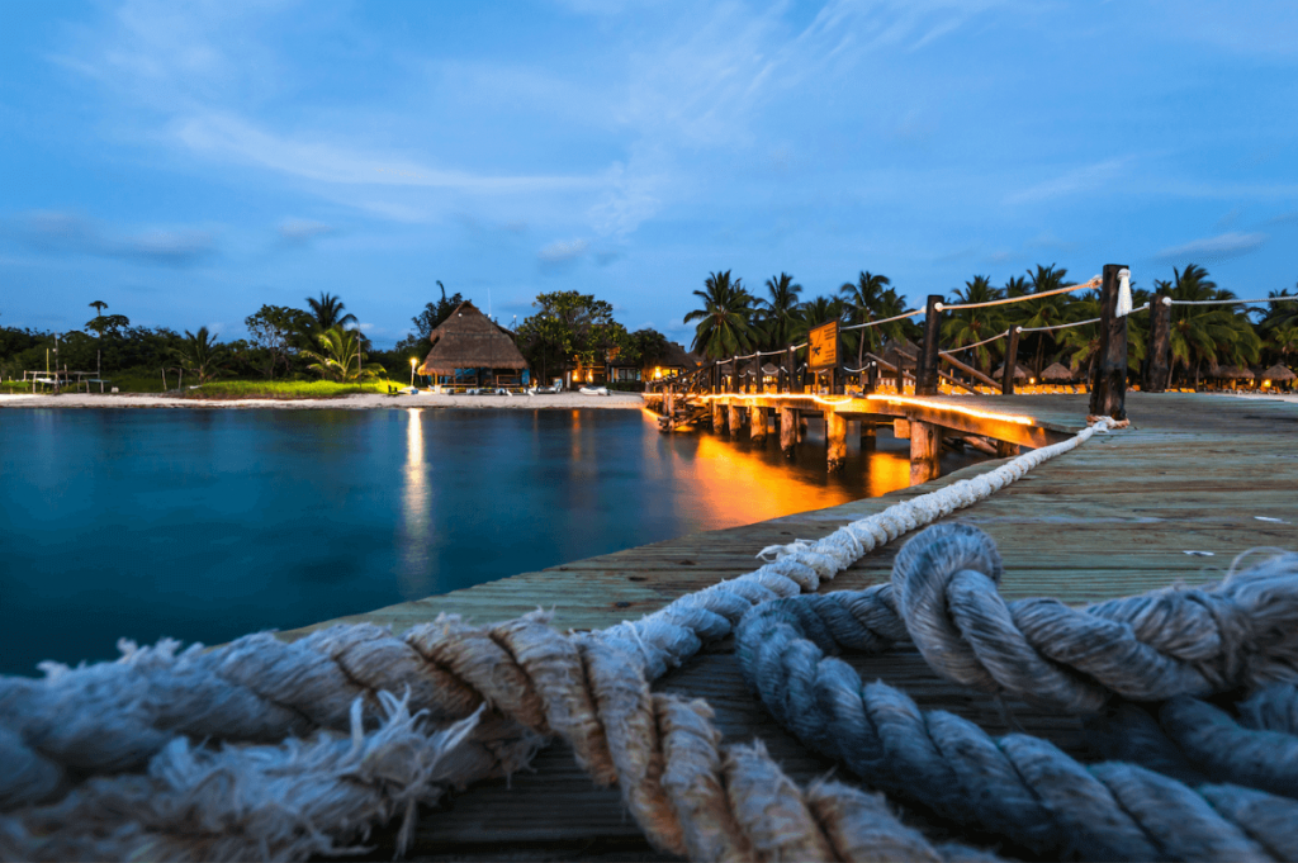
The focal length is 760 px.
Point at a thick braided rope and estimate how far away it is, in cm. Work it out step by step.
Pixel: (919, 510)
Opposite edges: (761, 556), (1112, 425)
Size in the image = sqrt((1112 - 761)^2 + (556 - 425)^2) = 375 px
Actual size: about 120.8 cm
Depth = focal length * actual size / size in the image = 760 * 120.8 / 375 = 244.8 cm
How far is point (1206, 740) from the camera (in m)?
1.508
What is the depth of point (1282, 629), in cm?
151.8
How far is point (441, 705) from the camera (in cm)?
158.8
